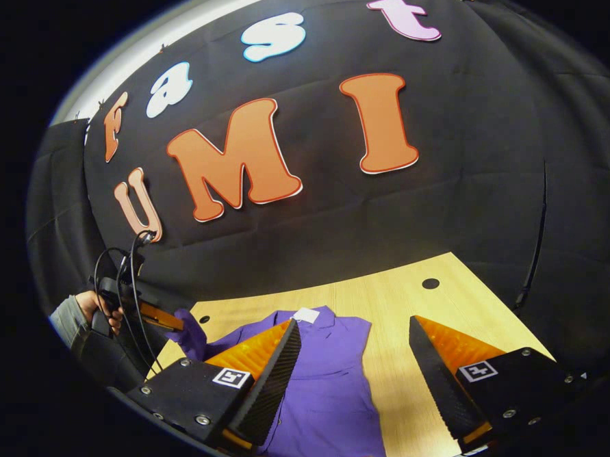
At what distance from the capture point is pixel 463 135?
16.96 inches

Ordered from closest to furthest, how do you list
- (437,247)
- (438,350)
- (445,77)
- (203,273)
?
(438,350), (445,77), (437,247), (203,273)

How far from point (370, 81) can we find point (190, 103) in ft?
1.603

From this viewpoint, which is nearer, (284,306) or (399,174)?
(399,174)

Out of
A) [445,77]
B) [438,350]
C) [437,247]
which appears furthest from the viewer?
[437,247]

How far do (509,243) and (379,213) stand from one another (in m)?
0.516

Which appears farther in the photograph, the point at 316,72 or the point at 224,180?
the point at 224,180

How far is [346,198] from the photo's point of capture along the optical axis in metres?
0.571

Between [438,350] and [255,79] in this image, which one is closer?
[438,350]

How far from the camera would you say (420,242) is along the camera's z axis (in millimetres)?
642

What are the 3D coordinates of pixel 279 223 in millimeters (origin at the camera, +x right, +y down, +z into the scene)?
(-73, -16, 627)

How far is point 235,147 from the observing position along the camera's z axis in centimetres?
51.6

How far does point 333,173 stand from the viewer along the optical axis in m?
0.536

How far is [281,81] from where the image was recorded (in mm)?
426

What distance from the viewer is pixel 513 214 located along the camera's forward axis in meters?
0.479

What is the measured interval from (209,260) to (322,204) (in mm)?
464

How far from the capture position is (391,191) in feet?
1.801

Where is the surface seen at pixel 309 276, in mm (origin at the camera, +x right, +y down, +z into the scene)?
(11, 190, 751)

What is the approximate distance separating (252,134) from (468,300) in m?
0.735

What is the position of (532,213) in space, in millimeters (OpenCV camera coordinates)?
(762, -61, 446)

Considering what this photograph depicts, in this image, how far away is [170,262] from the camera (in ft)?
2.485

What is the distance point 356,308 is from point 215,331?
1.622 ft

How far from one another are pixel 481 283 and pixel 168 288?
1.206 meters
